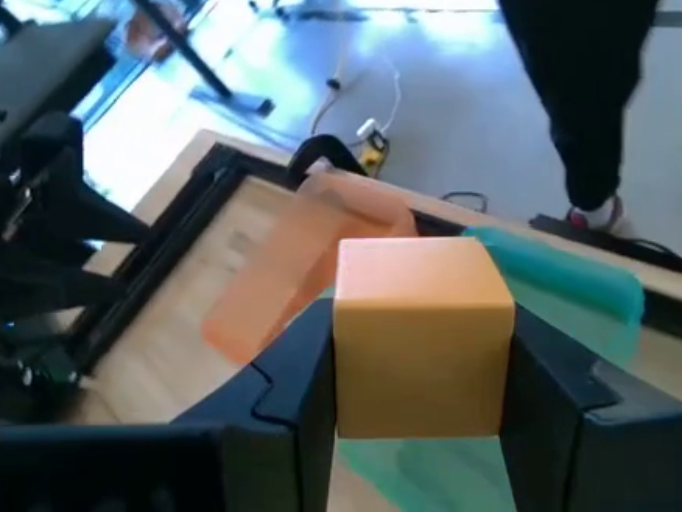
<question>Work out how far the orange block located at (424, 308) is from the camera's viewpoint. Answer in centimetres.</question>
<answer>Roughly 8.4 centimetres.</answer>
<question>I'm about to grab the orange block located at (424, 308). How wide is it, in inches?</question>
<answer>I'd put it at 1.2 inches.</answer>
